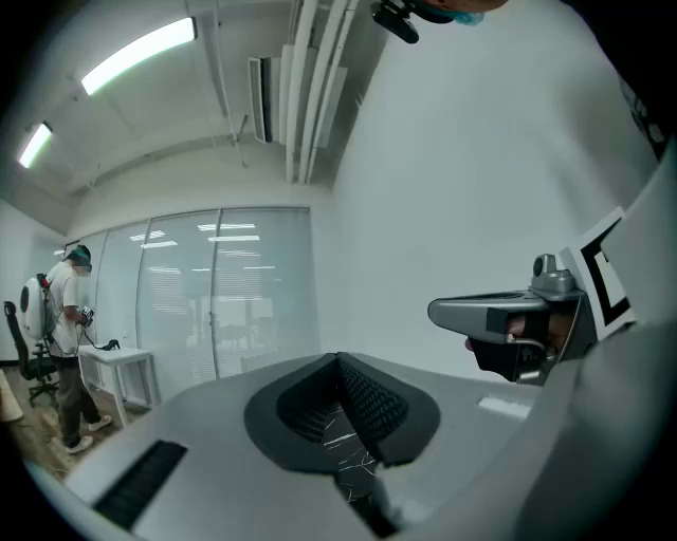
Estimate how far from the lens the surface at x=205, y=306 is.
The depth at the surface at x=205, y=306 is 1.3 meters.
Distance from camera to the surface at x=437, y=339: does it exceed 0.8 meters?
No.
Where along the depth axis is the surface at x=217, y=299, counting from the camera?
The surface at x=217, y=299 is at a depth of 1.4 meters.
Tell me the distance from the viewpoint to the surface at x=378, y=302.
The picture puts the surface at x=378, y=302 at a depth of 0.9 meters.
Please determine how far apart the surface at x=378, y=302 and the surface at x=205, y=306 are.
A string stretched from the surface at x=378, y=302 to the surface at x=205, y=306 would measure 1.7 meters.
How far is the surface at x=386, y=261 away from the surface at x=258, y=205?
The 3D distance between the surface at x=386, y=261 and the surface at x=258, y=205 comes to 1.6 meters.
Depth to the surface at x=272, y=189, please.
The surface at x=272, y=189 appears at a camera distance of 1.8 meters.
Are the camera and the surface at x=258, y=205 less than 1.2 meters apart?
No.
